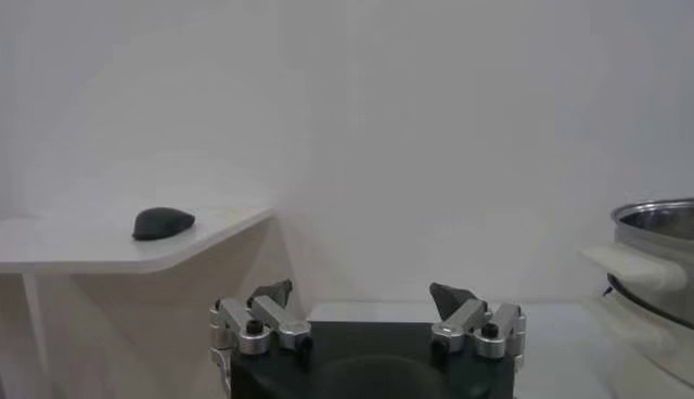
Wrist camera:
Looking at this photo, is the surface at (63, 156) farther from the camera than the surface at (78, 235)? yes
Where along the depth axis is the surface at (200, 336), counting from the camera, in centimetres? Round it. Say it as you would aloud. eighty-one centimetres
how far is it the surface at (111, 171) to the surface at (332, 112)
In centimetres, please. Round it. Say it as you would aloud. fifty centimetres
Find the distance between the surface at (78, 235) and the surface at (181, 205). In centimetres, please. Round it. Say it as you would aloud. twenty centimetres
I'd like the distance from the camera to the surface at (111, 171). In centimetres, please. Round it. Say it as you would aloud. seventy-six centimetres
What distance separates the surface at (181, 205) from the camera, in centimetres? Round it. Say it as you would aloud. seventy-five centimetres
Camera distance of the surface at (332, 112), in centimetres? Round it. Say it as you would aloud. sixty-seven centimetres
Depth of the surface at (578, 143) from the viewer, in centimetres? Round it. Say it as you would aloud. sixty-two centimetres
